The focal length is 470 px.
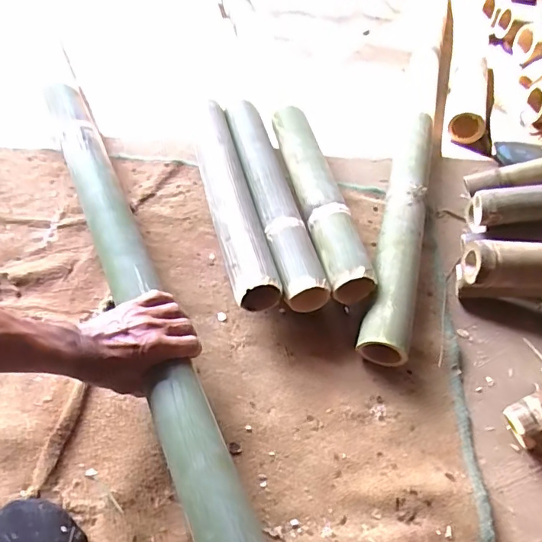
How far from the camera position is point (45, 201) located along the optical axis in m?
0.770

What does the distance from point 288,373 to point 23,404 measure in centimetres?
33.2

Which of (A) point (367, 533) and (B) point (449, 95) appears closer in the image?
(A) point (367, 533)

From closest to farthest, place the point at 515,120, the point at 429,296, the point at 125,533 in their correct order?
the point at 125,533 → the point at 429,296 → the point at 515,120

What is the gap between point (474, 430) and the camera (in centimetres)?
62.2

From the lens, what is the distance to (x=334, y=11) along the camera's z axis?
48.30 inches

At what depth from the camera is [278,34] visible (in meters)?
1.165

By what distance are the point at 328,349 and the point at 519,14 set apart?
99.8cm

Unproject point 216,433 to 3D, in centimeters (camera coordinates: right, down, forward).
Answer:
(-5.7, 17.0, 49.5)

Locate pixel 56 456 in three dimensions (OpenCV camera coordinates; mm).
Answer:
(-247, 214, 544)

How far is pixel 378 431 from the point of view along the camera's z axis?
608 mm

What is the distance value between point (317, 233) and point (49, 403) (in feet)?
1.385

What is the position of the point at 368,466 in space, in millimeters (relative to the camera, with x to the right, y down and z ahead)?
(120, 240, 580)

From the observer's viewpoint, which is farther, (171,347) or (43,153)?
(43,153)

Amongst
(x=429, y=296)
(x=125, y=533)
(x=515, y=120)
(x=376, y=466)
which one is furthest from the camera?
(x=515, y=120)

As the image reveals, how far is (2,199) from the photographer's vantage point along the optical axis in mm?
759

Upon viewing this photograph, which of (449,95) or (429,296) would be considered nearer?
(429,296)

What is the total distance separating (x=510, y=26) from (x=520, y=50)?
0.248ft

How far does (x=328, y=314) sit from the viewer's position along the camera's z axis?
69.5cm

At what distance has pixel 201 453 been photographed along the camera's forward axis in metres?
0.480

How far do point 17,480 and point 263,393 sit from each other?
0.301 m

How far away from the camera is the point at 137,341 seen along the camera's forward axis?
20.49 inches

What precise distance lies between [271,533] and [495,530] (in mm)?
265
